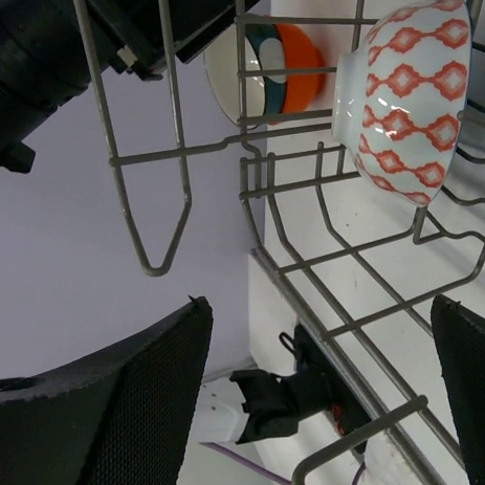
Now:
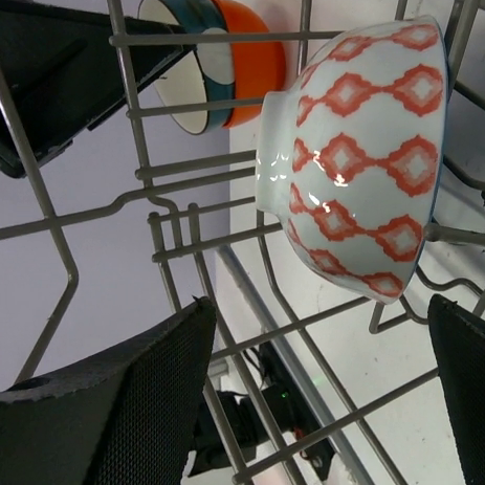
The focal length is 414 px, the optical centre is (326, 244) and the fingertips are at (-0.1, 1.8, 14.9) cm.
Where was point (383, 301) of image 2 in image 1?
[429, 195]
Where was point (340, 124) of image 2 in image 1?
[401, 58]
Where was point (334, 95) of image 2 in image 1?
[396, 41]
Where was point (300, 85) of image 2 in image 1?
[367, 42]
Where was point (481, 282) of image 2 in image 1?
out of view
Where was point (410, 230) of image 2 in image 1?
[450, 125]
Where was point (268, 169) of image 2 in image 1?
[345, 105]
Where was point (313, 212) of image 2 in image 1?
[382, 120]
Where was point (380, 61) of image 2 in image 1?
[425, 18]
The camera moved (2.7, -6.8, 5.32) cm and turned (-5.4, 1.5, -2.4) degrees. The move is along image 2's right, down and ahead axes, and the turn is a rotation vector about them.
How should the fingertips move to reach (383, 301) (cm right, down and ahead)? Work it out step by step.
In image 1: (429, 195)
Lens distortion: small
With the camera's turn undone = (429, 195) rotated by (5.4, -1.5, 2.4) degrees = (422, 160)
Disparity in y = 160 − 301 = -141 px
Pixels from centre = 160 − 244 = -84 px
Depth = (focal length × move down − pixels from centre × move ahead) / disparity = (414 × (-6.8) − (-84) × 5.32) / (-141) = (-2815.2 − (-446.88)) / (-141) = -2368.32 / (-141) = 16.8 cm
Right of the camera = (x − centre x) × depth / focal length = (383 − 326) × 16.8 / 414 = 2.3 cm
Down from the camera = (y − centre y) × depth / focal length = (301 − 244) × 16.8 / 414 = 2.3 cm
From the fingertips = (right, down, depth) − fingertips = (2.3, 2.3, 16.8) − (-0.1, 1.8, 14.9) = (2.4, 0.5, 1.9) cm
Between the fingers? maybe
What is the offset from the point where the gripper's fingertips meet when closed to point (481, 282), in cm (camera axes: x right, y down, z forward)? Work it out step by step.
In image 1: out of view, so can't triangulate
Depth ≈ 22.8 cm
Right of the camera = (x − centre x) × depth / focal length = (481 − 326) × 22.8 / 414 = 8.5 cm
Down from the camera = (y − centre y) × depth / focal length = (282 − 244) × 22.8 / 414 = 2.1 cm
From the fingertips = (right, down, depth) − fingertips = (8.5, 2.1, 22.8) − (-0.1, 1.8, 14.9) = (8.6, 0.3, 7.9) cm
Between the fingers? no
